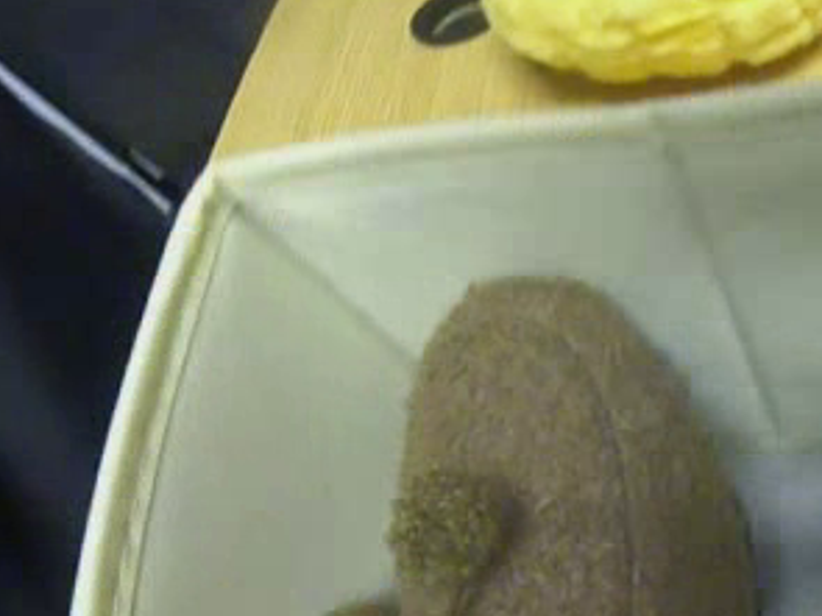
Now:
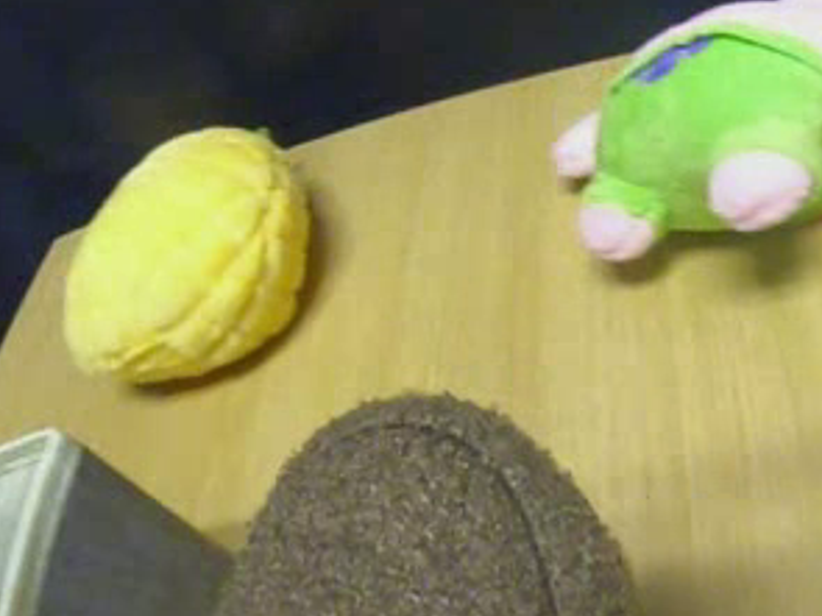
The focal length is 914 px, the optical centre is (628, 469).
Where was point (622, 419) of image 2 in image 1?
out of view
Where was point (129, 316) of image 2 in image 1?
out of view
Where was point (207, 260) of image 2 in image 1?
out of view
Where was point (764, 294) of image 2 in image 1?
out of view
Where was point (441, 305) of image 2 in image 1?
out of view
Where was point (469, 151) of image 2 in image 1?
out of view
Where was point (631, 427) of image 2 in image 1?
out of view
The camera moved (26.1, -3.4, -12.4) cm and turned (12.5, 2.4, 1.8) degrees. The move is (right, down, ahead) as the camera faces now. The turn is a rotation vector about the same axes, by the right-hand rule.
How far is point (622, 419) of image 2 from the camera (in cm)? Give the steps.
Match in image 1: out of view, so can't triangulate
Depth by eye ≈ 40.7 cm
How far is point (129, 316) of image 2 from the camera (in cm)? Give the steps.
Match in image 1: out of view, so can't triangulate
Depth by eye ≈ 42.3 cm
